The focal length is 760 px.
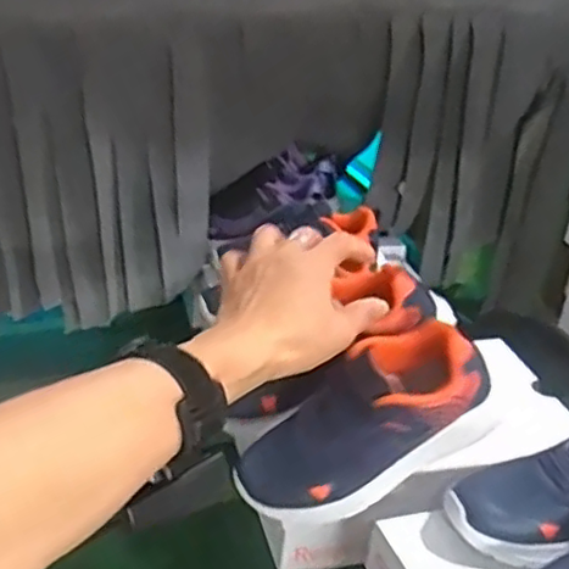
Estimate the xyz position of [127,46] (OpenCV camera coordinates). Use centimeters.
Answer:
(-15.2, -22.9, 72.9)

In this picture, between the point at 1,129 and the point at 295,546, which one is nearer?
the point at 295,546

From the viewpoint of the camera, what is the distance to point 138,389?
0.359m

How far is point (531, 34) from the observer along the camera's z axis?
0.920 meters

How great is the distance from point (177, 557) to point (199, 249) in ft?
1.170

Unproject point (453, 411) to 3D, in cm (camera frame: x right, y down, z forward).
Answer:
(12.3, 9.3, 56.5)

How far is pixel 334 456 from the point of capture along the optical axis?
0.565 metres

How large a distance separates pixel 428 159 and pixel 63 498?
2.462ft

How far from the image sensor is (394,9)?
83.4 cm

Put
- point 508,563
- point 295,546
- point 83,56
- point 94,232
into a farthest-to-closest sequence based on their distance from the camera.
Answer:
point 94,232
point 83,56
point 295,546
point 508,563

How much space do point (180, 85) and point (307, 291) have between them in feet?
1.285

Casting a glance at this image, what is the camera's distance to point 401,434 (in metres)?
0.557

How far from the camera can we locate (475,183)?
99.1cm

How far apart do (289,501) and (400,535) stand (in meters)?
0.087

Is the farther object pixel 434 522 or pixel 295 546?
pixel 295 546

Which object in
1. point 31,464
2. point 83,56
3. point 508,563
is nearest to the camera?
point 31,464

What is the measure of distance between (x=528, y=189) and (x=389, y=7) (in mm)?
322

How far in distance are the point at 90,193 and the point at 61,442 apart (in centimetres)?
52.2

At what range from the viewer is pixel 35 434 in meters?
0.312

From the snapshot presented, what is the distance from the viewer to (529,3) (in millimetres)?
903

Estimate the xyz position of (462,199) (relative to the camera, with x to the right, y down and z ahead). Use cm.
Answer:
(22.4, -10.8, 99.5)

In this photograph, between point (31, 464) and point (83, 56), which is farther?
point (83, 56)

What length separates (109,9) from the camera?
0.703 meters
